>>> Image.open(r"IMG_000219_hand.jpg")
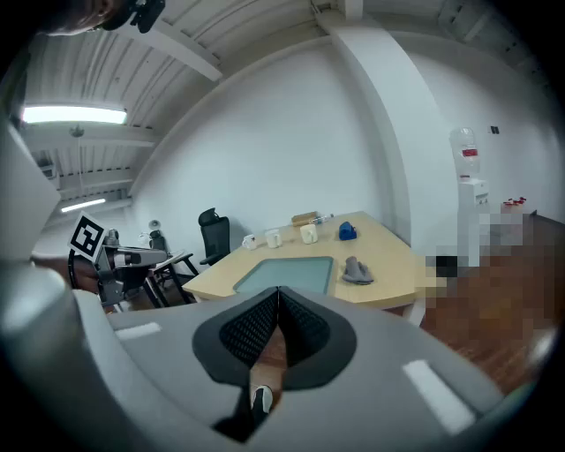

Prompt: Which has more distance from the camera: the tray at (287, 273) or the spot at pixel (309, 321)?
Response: the tray at (287, 273)

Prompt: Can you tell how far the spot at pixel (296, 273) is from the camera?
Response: approx. 469 mm

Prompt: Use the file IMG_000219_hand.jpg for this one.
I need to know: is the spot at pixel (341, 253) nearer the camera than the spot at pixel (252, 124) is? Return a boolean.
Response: true

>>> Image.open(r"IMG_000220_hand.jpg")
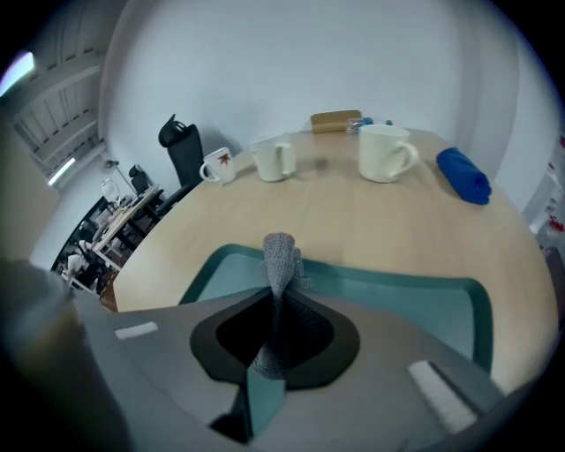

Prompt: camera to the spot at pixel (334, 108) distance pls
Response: approx. 524 mm

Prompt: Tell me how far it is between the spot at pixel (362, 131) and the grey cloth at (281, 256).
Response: approx. 242 mm

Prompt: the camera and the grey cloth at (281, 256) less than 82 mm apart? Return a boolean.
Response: false

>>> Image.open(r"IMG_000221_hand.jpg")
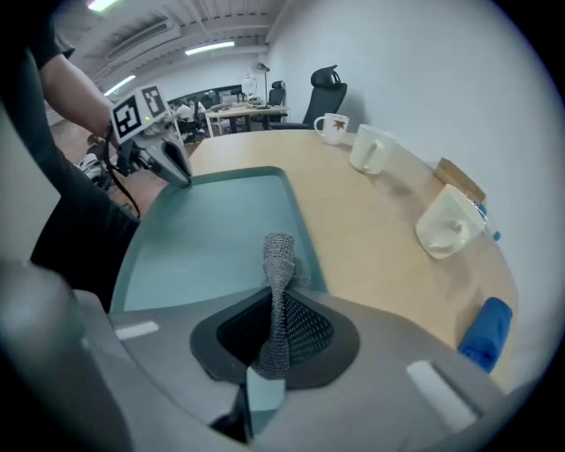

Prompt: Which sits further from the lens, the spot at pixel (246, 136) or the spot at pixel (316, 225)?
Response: the spot at pixel (246, 136)

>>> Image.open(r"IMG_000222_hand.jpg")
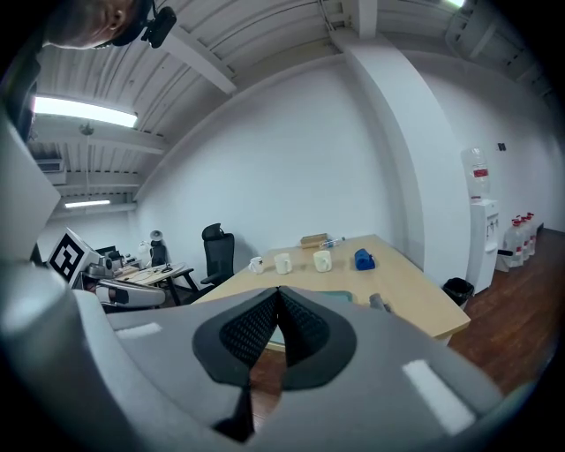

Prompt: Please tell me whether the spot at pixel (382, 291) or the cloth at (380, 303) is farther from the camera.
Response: the spot at pixel (382, 291)

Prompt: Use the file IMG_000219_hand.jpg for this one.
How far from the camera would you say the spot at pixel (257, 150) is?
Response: approx. 1278 mm

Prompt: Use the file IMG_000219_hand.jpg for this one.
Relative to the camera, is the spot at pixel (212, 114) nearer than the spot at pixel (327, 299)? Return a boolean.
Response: false

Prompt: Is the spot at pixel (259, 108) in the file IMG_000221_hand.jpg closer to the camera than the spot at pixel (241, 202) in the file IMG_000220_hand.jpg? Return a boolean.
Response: false

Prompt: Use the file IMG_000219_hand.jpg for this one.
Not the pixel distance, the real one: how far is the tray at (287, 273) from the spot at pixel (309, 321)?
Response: approx. 442 mm

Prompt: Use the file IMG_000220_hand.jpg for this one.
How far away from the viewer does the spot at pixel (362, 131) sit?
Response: approx. 180 mm

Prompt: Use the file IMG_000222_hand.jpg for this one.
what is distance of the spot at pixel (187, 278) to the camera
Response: approx. 1182 mm

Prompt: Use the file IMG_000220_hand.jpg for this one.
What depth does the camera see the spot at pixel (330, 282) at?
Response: approx. 121 mm

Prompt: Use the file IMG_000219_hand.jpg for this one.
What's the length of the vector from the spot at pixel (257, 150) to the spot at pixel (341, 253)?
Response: approx. 1268 mm

